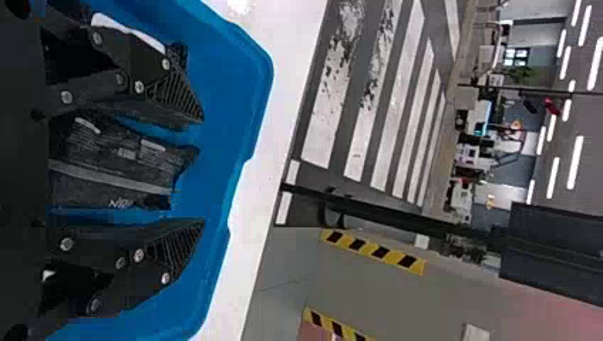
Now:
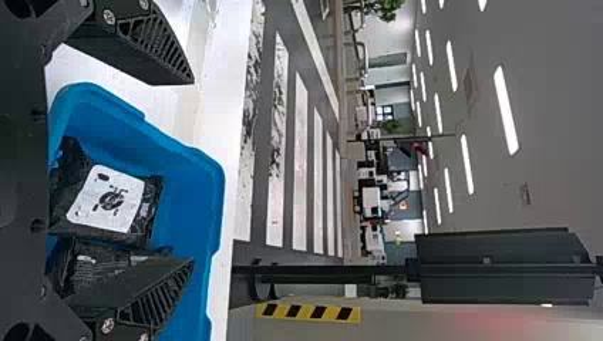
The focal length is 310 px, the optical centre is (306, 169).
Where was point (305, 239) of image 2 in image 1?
[385, 179]
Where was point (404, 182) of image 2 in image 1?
[517, 143]
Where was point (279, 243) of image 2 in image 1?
[357, 177]
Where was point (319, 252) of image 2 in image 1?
[397, 196]
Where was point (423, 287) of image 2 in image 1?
[504, 260]
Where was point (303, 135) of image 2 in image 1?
[408, 69]
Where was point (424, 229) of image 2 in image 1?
[526, 199]
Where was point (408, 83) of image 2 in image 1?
[564, 20]
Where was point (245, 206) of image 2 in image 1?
[328, 133]
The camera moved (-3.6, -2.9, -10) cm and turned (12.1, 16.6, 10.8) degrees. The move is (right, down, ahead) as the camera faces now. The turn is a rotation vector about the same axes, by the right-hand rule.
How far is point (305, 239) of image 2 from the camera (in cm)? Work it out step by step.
Same point in image 1: (385, 179)
Lens distortion: small
Corrected for the turn = (385, 179) rotated by (-12.1, -16.6, -10.8) degrees = (301, 238)
Parallax in x = 301 − 305 = -4 px, too small to triangulate
Estimated depth ≈ 379.3 cm
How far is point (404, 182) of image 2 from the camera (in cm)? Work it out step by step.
Same point in image 1: (517, 143)
Lens distortion: small
Corrected for the turn = (517, 143) rotated by (-12.1, -16.6, -10.8) degrees = (403, 182)
Parallax in x = 403 − 404 = -1 px, too small to triangulate
Estimated depth ≈ 1086.5 cm
